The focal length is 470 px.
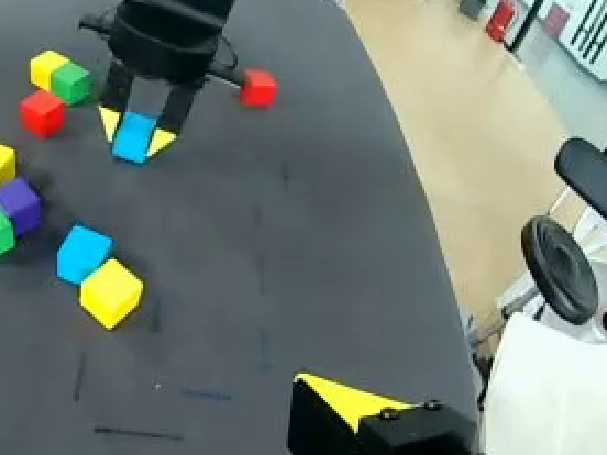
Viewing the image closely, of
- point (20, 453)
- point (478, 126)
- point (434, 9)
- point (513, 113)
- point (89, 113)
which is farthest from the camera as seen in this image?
point (434, 9)

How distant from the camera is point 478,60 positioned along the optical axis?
339.3cm

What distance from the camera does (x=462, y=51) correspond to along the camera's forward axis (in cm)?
336.3

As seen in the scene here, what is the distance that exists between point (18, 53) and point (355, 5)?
3056 mm

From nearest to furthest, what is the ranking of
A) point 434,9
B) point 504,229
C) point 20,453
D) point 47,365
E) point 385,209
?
point 20,453 → point 47,365 → point 385,209 → point 504,229 → point 434,9

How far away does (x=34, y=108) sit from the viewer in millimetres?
351

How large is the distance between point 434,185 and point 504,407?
1210 millimetres

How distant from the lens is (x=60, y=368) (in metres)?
0.264

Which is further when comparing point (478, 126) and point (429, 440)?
point (478, 126)

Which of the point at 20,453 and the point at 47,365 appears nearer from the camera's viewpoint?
the point at 20,453

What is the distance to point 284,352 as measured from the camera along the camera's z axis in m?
0.347

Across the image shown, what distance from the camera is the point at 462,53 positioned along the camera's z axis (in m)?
3.320

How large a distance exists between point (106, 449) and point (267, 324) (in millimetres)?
154

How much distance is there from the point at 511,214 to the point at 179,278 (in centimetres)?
215.3

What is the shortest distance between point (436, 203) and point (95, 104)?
5.596 feet

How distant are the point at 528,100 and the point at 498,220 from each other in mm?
1870

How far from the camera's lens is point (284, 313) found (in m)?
0.368

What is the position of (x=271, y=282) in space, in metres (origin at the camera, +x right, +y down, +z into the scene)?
(-0.026, 0.045, 0.381)

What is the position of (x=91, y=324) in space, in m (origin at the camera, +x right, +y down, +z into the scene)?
(-0.144, 0.069, 0.293)

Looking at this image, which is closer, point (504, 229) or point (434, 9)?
point (504, 229)

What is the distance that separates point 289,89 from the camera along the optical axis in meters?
0.570

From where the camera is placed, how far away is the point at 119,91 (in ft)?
1.141

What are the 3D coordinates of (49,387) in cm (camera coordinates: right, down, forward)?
(-15.6, 10.7, 25.4)
